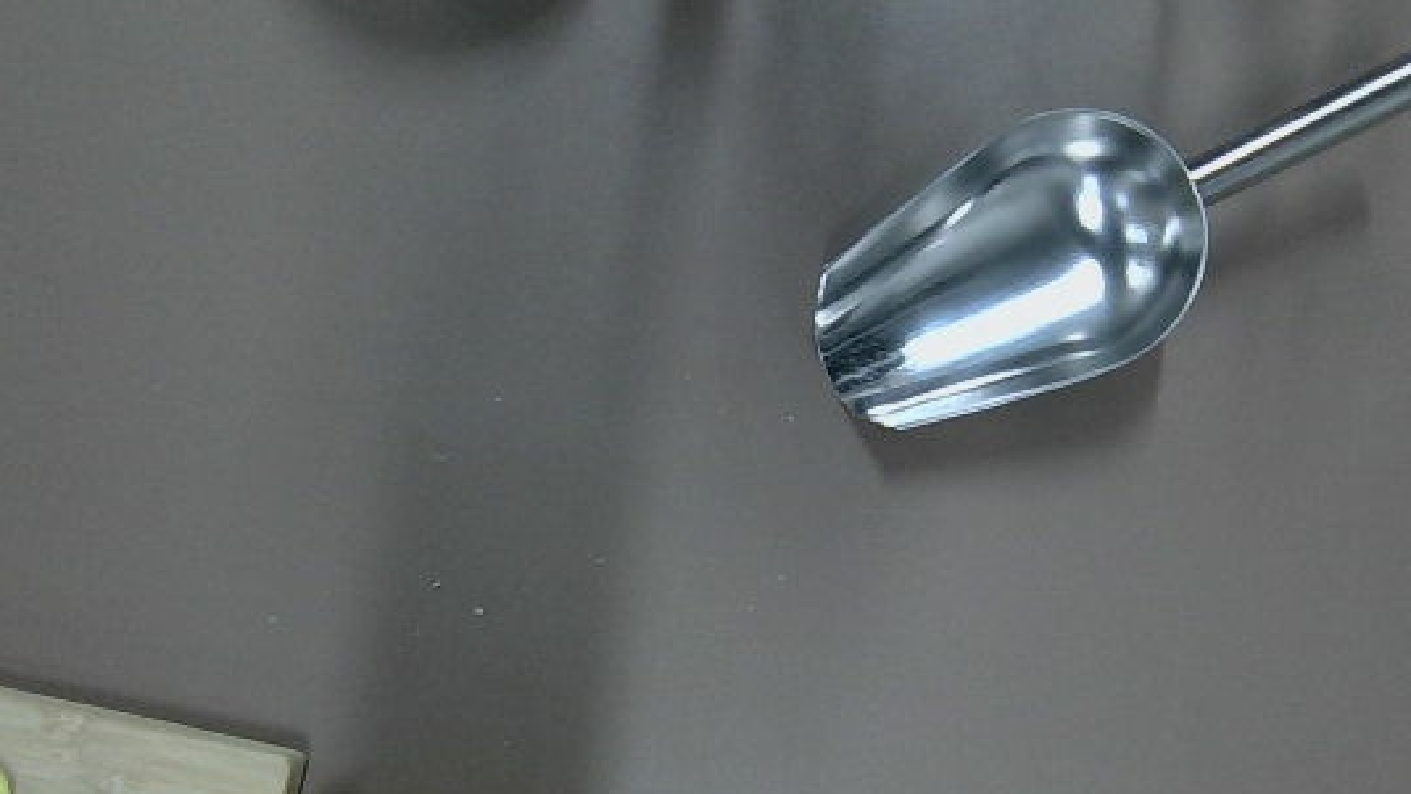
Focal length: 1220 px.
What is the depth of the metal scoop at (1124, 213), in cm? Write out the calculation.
Real size ≈ 8.7 cm
Edge pixels: (1061, 110), (1184, 310)
Apparent size = √((1184 − 1061)² + (310 − 110)²) = 235 px
Distance = focal length × real size ÷ apparent size = 1220 × 8.7 ÷ 235 = 45.2 cm
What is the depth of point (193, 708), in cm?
47.3
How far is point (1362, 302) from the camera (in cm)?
49.2
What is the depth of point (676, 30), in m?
0.491
